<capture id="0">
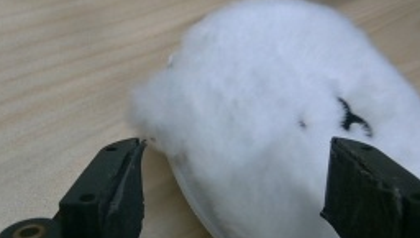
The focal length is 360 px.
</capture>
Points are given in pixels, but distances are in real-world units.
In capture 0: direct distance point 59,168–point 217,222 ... 0.06m
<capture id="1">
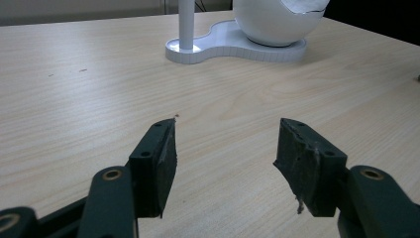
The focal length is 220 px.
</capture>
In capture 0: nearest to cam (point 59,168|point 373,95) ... Point 59,168
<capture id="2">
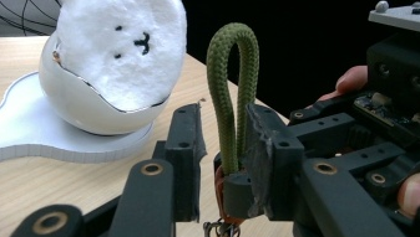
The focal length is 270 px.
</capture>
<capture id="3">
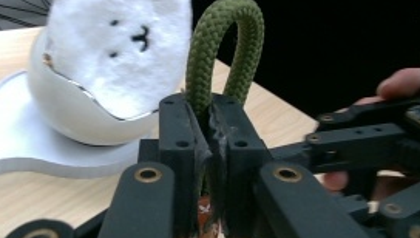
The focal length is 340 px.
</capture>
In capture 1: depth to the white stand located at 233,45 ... 0.32m
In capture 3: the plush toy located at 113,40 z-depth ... 0.27m
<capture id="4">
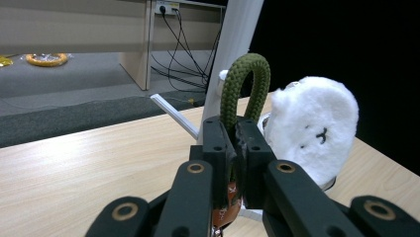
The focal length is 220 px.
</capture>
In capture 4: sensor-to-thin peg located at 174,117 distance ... 0.18m
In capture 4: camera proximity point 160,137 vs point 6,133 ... Point 160,137
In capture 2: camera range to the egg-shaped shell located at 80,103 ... 0.24m
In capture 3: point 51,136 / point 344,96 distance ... 0.89m
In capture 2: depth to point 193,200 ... 0.08m
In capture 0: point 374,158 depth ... 0.09m
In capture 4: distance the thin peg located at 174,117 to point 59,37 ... 1.39m
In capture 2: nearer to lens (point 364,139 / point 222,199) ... Point 222,199
